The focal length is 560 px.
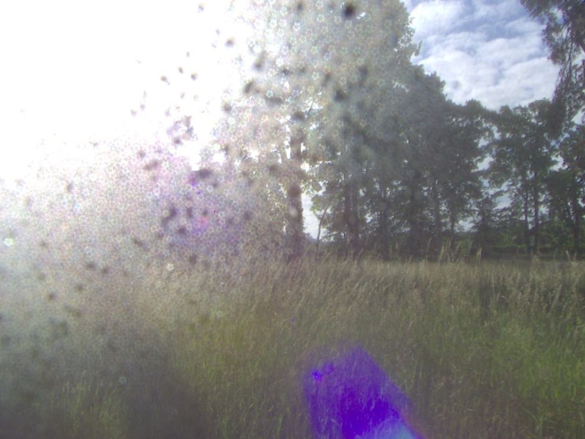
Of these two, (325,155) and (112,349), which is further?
(325,155)

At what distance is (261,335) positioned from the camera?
4533 mm

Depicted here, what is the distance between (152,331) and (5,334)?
82.9 inches

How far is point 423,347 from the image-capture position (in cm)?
403

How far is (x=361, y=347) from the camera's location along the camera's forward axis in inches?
168

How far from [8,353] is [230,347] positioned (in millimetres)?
2344

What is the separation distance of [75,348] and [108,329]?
36 cm

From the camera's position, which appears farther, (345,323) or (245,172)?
(245,172)

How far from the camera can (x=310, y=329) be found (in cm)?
430

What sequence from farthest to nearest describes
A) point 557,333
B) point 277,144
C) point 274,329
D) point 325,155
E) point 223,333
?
point 277,144
point 325,155
point 274,329
point 223,333
point 557,333

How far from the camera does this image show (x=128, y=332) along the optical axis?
187 inches

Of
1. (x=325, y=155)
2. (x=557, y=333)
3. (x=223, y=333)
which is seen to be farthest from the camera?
(x=325, y=155)

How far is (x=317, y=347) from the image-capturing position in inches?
180

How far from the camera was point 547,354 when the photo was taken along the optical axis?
3614mm

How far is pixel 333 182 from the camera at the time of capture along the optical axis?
21242 mm

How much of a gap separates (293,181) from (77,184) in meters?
9.20

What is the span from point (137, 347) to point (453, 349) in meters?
2.52

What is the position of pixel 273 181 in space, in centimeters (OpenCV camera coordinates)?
(-72, -130, 2009)

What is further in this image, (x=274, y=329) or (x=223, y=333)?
(x=274, y=329)

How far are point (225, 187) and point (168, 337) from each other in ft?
56.6

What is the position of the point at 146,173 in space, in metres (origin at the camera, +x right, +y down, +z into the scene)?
(-5.94, -1.77, 22.42)

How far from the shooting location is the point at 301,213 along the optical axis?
20118 millimetres

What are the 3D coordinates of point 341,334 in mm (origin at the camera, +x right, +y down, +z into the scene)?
(361, 821, 4140)
